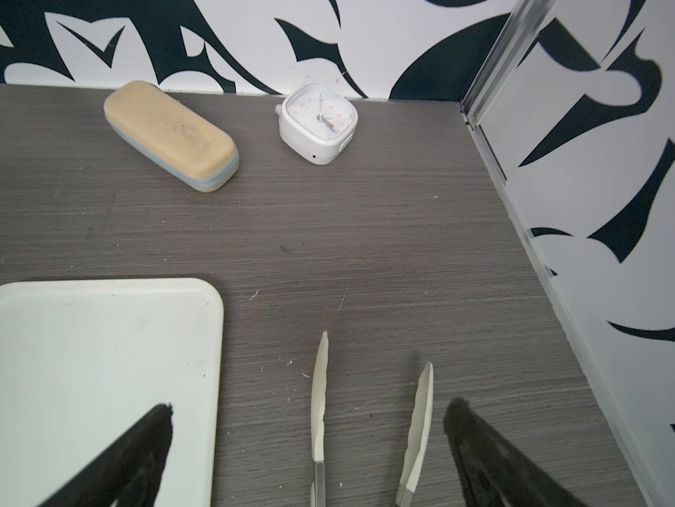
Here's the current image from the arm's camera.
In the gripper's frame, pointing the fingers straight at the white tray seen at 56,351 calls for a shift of 0.219 metres to the left and 0.092 metres down.
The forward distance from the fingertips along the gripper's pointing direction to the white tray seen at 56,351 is 0.126 metres.
